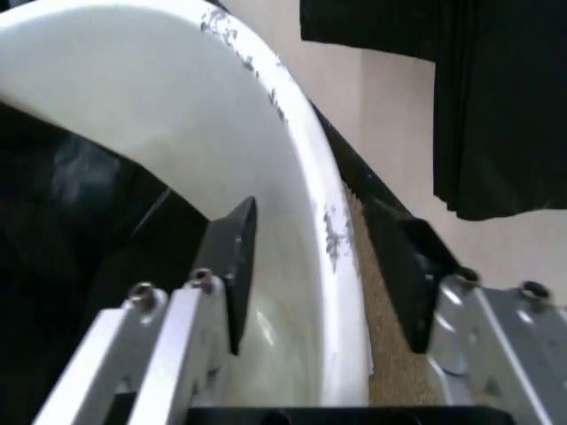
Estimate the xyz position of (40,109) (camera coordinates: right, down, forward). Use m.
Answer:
(-0.144, -0.047, 0.172)

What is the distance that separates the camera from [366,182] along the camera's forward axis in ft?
1.142

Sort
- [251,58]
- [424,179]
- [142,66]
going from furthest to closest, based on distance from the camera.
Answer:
[424,179] > [142,66] > [251,58]

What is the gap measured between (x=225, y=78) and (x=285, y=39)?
0.883 ft

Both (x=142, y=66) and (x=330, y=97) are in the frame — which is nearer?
(x=142, y=66)

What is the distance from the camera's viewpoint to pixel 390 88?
25.1 cm

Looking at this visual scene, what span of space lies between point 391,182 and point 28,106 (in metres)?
0.304

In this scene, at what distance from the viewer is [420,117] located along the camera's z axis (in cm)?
23.6

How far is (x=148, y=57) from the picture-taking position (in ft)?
0.484

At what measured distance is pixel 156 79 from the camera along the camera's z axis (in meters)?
0.156

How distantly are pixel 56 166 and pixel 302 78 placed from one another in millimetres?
274

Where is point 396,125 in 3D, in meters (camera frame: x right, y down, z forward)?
(0.107, -0.061, 0.264)

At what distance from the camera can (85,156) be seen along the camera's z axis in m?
0.194

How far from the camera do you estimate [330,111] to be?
349 millimetres

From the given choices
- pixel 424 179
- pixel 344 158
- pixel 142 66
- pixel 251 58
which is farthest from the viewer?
pixel 344 158

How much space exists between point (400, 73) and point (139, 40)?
193mm

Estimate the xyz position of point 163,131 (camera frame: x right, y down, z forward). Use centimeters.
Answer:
(-7.4, -4.0, 18.3)

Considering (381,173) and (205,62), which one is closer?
(205,62)

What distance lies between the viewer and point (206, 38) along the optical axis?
0.120 meters

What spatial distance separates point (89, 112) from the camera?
178 millimetres

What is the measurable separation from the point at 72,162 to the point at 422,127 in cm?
26.3

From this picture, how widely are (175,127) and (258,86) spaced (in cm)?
8.8

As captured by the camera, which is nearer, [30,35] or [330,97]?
[30,35]
